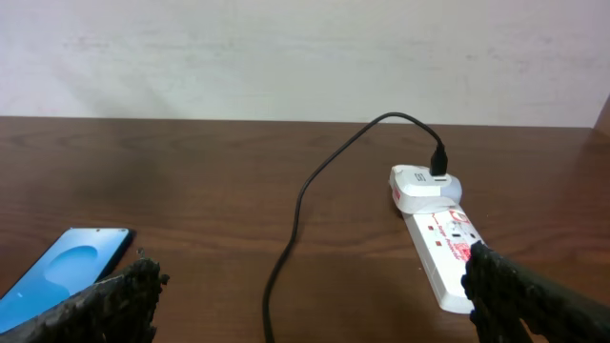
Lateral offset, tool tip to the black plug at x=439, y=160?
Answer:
14.6 cm right.
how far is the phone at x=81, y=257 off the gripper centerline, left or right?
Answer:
22.0 cm left.
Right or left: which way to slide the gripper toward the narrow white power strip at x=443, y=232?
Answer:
Right.
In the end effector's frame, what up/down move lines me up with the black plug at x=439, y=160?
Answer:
5.7 cm down.
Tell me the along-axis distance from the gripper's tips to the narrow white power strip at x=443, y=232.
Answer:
18.7 cm.
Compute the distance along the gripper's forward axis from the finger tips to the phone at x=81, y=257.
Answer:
16.7 cm.
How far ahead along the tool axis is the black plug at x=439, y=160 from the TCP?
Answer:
23.6 cm.
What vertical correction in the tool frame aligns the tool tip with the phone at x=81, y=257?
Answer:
13.4 cm down.
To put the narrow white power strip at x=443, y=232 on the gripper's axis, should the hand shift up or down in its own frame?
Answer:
Down.
